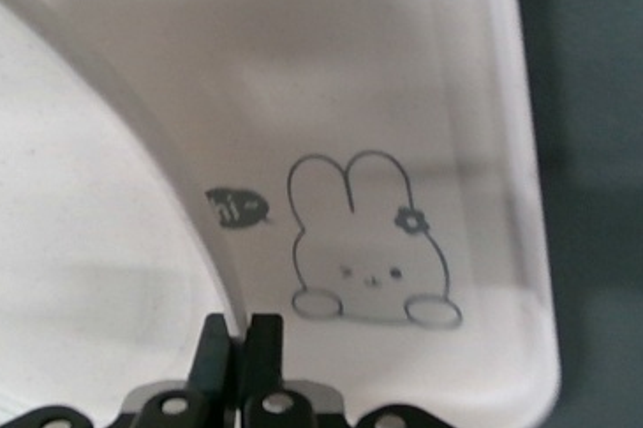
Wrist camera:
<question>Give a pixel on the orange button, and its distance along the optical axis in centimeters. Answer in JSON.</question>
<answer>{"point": null, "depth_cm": null}</answer>
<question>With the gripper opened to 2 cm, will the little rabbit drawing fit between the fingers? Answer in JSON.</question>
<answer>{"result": false}</answer>
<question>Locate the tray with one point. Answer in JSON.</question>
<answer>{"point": [413, 50]}</answer>
